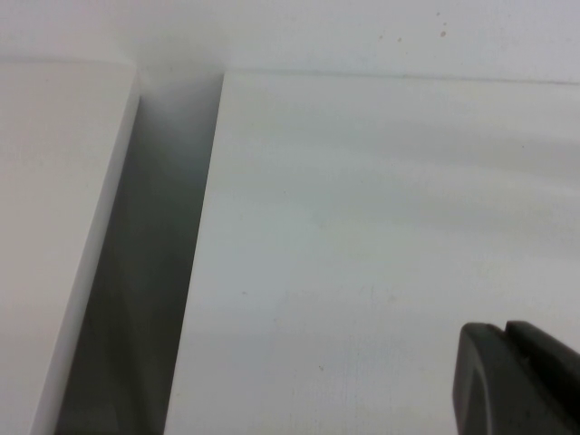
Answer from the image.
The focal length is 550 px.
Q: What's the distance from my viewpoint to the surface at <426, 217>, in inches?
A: About 15.9 in.
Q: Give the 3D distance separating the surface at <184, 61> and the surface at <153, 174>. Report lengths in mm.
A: About 150 mm.
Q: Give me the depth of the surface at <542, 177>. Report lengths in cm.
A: About 45.1 cm.
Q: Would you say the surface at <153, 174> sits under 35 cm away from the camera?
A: No.
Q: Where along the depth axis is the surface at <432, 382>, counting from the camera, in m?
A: About 0.294 m.
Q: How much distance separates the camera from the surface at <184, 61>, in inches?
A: About 22.0 in.
